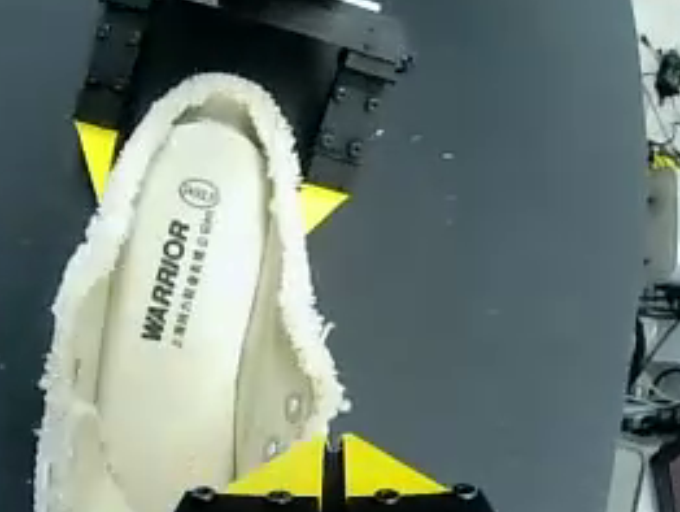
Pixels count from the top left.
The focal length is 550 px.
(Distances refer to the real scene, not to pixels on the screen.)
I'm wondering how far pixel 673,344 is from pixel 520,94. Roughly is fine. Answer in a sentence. Measured in 3D, the distance from pixel 520,94 to pixel 673,344 is 102 centimeters.
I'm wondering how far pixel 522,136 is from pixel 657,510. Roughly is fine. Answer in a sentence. Measured in 3D, the distance from pixel 657,510 to pixel 522,136 is 98 centimeters.
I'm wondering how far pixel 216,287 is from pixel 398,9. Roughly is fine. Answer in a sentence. Measured in 3D, the distance from pixel 398,9 to pixel 216,287 is 18 centimeters.
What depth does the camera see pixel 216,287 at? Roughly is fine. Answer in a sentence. The z-distance from the camera to pixel 216,287 is 22 centimeters.
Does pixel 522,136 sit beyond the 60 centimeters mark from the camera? no
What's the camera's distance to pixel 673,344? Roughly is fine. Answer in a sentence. Looking through the camera, pixel 673,344 is about 105 centimeters away.
